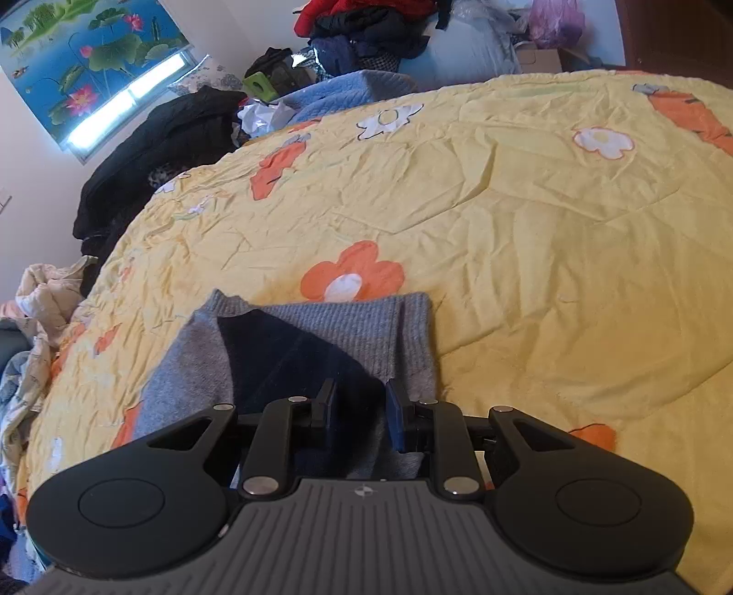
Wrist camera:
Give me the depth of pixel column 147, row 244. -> 23 inches
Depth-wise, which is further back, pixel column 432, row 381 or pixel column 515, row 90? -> pixel column 515, row 90
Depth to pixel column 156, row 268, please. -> 19 inches
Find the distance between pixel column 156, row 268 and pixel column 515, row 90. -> 23 inches
